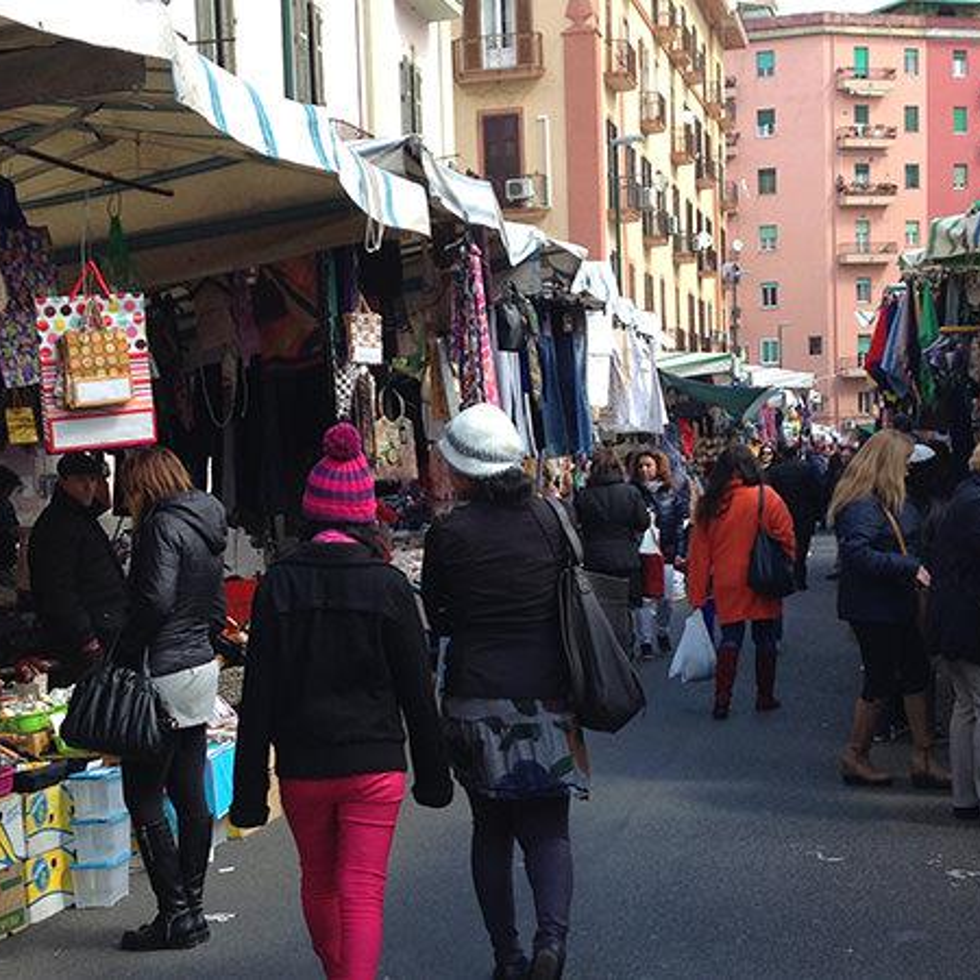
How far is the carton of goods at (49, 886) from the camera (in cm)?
690.8
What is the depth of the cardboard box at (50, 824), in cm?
689.8
